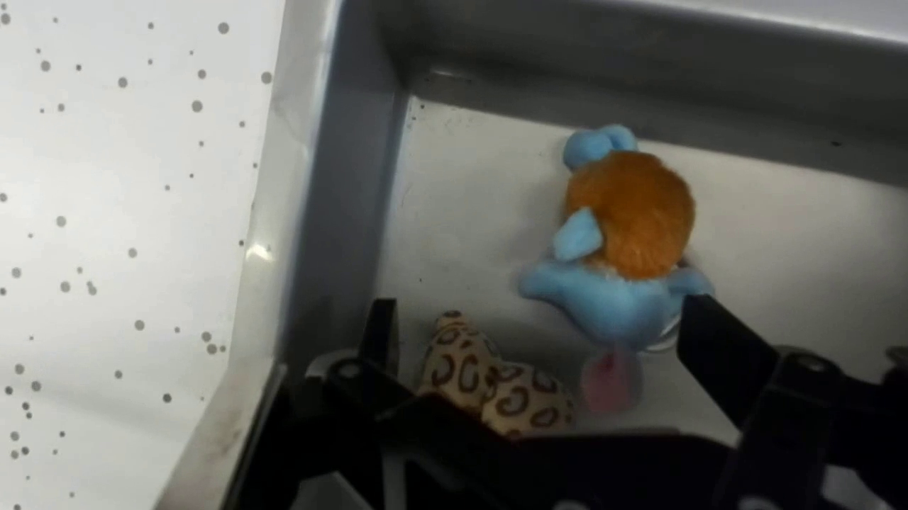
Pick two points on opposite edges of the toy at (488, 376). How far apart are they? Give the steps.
Real span ≈ 5.7 cm
Endpoints: (428, 348), (574, 418)
Span in the image = sqrt((574 - 428)^2 + (418 - 348)^2) = 162 px
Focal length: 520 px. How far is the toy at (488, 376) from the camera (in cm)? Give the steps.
Depth = focal length * real span / span in the image = 520 * 5.7 / 162 = 18.3 cm
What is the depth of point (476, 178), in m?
0.207
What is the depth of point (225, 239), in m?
0.149
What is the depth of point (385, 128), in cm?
19.2
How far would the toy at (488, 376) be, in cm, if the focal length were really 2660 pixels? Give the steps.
Depth = focal length * real span / span in the image = 2660 * 5.7 / 162 = 93.6 cm
